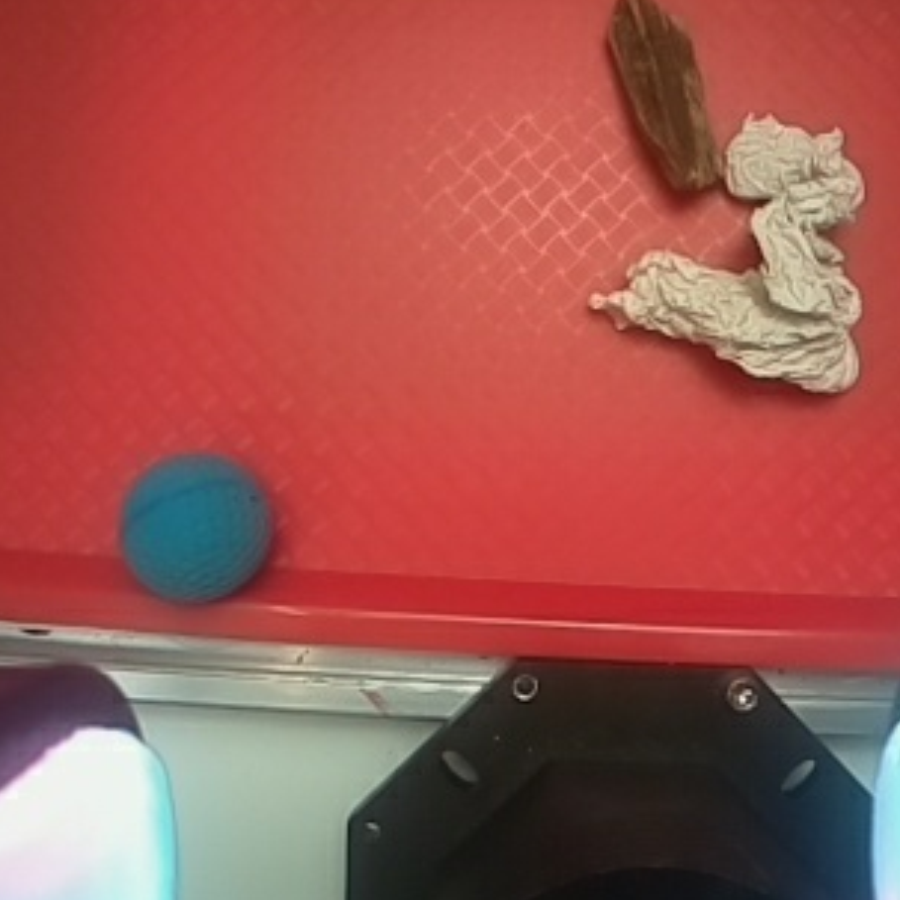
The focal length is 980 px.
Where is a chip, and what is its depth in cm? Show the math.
Location: (660, 87)
Endpoints: (624, 99), (701, 76)
Size in the image = sqrt((701 - 624)**2 + (99 - 76)**2) = 80 px
Actual size ~ 2.3 cm
Distance = focal length * actual size / size in the image = 980 * 2.3 / 80 = 28.2 cm
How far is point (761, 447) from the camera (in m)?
0.288
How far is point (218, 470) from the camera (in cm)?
27.1
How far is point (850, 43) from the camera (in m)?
0.300
